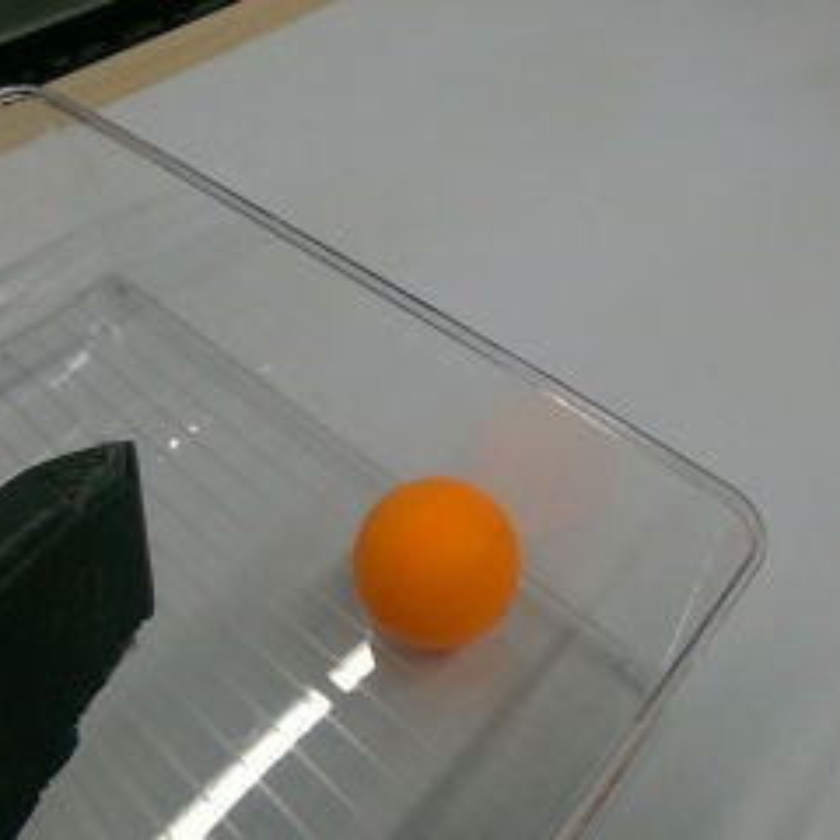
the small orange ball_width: 3.8 centimetres.
